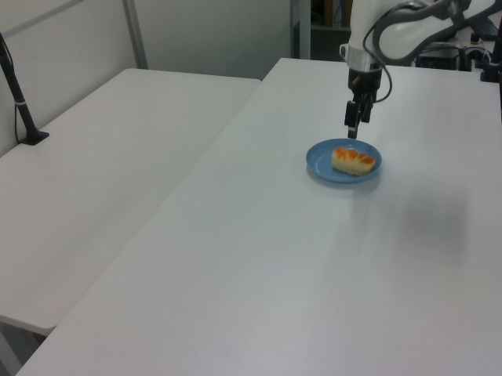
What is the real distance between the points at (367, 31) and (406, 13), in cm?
11.1
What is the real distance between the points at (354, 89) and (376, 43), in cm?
17.6
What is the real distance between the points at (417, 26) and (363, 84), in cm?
21.9
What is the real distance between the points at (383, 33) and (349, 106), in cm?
21.6
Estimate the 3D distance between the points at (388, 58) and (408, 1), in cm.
14.0
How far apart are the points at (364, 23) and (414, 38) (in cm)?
14.4
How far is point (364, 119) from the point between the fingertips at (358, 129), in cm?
4.4
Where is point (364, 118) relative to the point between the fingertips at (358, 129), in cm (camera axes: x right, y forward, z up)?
2.0, 2.5, 3.1
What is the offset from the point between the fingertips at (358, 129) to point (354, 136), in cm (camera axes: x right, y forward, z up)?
-1.9, -4.2, -2.2
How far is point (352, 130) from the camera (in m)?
1.144
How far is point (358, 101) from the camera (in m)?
1.115
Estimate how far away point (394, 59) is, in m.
0.931
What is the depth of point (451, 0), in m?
0.849
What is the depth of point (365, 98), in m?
1.129
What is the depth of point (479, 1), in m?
0.831
